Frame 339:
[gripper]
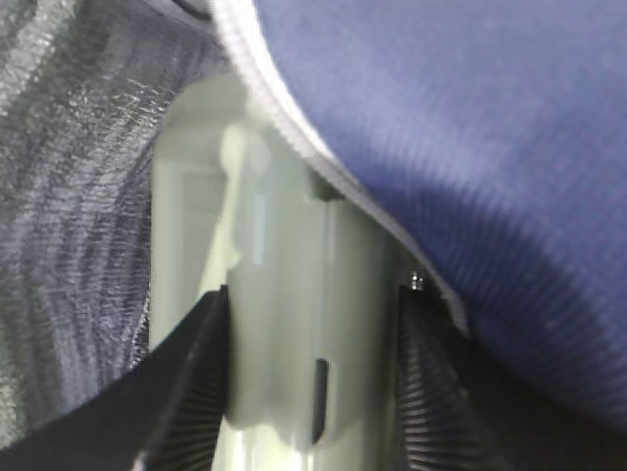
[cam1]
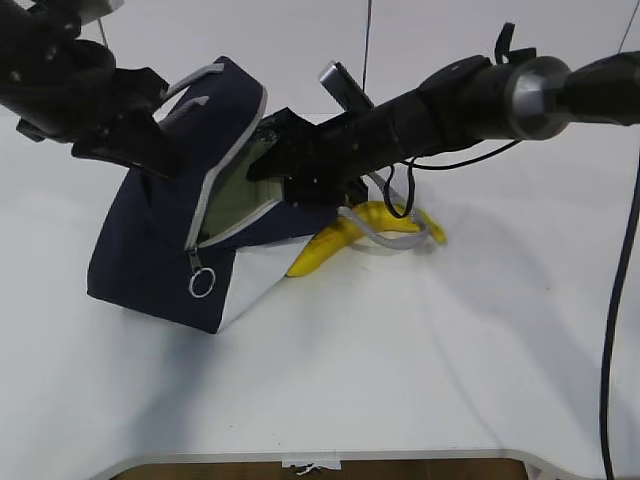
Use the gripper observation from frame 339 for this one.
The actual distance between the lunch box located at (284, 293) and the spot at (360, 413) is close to three centimetres.
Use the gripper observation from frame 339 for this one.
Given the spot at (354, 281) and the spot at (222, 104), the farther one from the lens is the spot at (222, 104).
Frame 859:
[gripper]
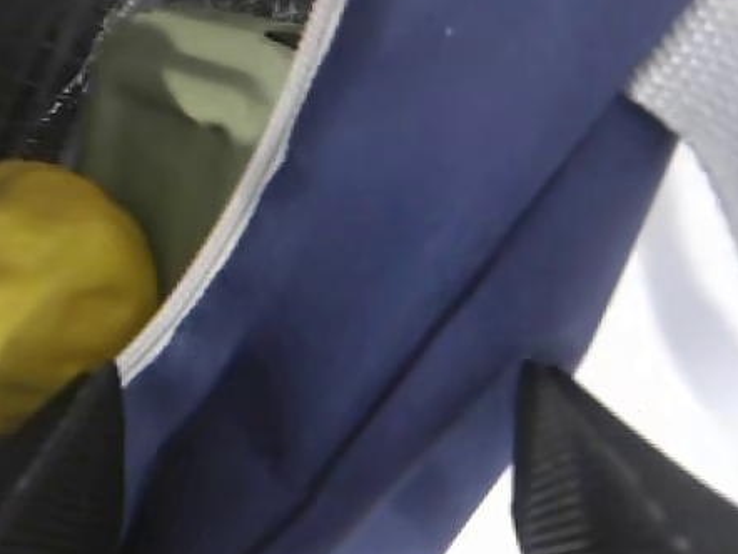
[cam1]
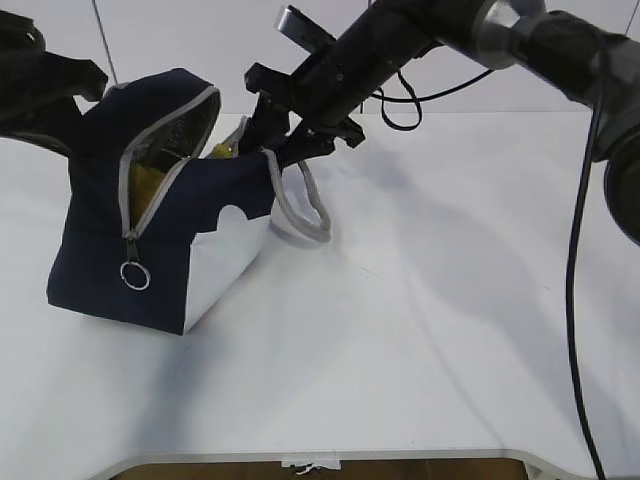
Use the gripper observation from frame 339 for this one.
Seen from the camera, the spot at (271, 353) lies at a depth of ten centimetres.
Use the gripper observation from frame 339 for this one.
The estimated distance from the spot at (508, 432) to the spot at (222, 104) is nine centimetres.
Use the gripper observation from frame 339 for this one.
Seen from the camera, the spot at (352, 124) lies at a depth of eight centimetres.
